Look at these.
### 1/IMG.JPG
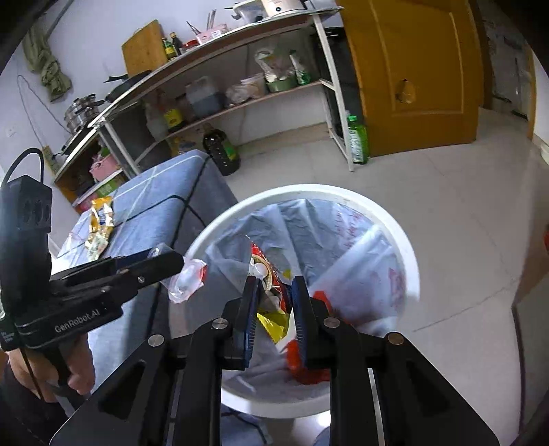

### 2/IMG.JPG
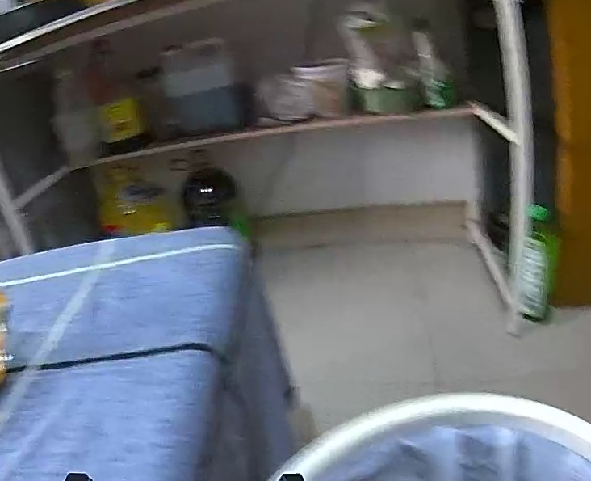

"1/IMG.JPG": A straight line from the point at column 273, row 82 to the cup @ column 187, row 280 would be 1022 millimeters long.
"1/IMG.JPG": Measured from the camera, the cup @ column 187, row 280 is 173 millimeters away.
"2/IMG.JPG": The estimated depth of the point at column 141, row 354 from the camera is 325 millimeters.
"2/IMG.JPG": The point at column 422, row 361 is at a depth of 917 millimeters.
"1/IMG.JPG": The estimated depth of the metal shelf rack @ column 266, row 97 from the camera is 896 millimeters.
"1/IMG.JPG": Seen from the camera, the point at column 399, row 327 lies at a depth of 119 millimeters.
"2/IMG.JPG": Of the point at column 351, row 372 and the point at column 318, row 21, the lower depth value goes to the point at column 351, row 372.
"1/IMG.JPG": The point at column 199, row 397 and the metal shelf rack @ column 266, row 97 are 1106 millimeters apart.
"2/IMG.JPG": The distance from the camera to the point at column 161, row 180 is 1269 millimeters.
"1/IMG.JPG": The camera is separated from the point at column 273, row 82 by 846 millimeters.
